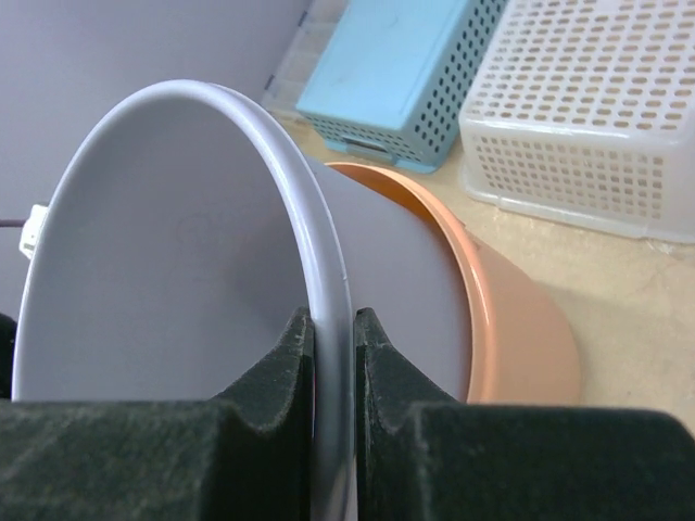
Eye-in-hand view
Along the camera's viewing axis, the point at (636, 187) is 38 centimeters out.
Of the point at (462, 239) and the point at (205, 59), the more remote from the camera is the point at (205, 59).
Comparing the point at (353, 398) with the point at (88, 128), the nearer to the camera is the point at (353, 398).
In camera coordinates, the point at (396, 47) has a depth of 57 centimeters.
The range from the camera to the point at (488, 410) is 3 centimeters.
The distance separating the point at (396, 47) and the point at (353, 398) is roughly 57 centimeters.
